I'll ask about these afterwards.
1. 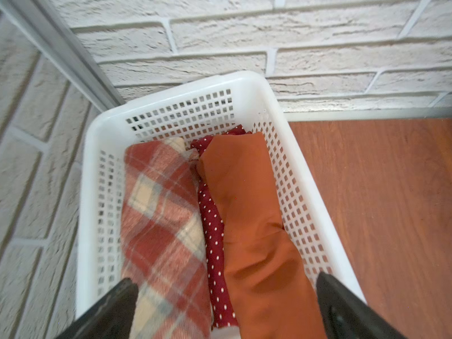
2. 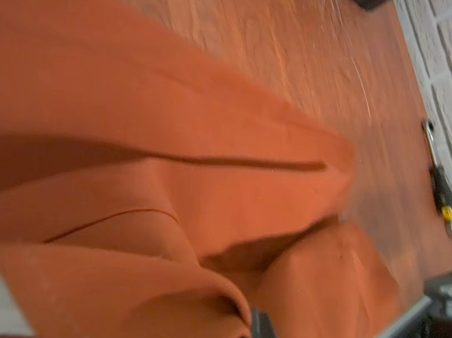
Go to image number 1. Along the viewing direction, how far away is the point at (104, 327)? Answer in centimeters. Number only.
6.8
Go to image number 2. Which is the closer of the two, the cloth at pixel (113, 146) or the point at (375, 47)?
cloth at pixel (113, 146)
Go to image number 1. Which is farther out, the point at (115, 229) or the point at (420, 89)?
point at (420, 89)
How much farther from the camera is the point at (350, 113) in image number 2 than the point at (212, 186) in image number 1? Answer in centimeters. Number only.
16.3
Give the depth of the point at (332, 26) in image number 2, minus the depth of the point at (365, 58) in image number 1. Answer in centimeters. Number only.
17.2
